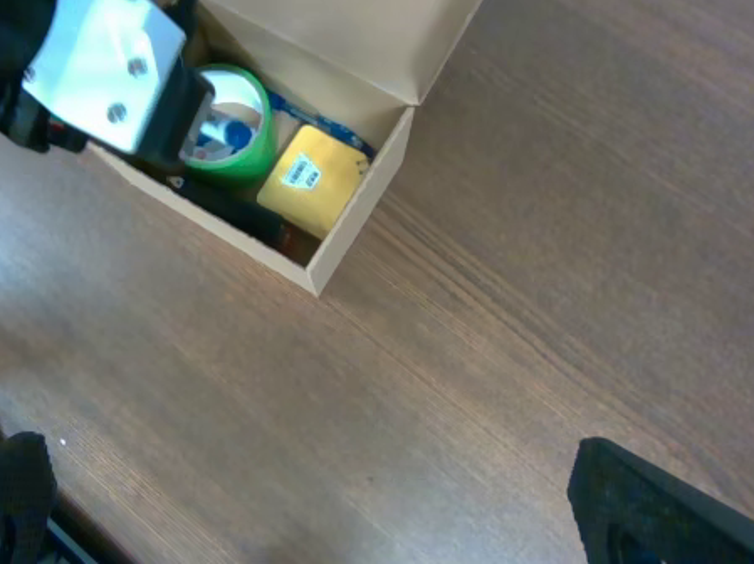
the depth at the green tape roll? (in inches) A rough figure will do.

about 17 inches

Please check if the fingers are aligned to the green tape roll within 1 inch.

no

